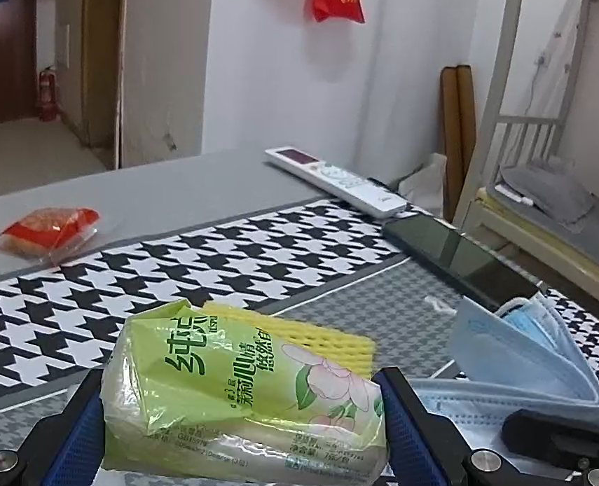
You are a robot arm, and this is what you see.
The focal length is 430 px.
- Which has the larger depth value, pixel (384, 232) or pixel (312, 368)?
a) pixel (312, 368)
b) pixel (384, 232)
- b
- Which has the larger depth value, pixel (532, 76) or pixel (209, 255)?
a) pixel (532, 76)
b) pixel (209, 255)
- a
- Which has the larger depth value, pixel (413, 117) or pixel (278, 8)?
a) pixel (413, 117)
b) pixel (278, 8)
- a
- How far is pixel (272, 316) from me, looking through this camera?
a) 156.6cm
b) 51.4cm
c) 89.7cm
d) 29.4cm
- d
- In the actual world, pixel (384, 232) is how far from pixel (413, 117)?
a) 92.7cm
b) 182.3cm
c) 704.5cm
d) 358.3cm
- b
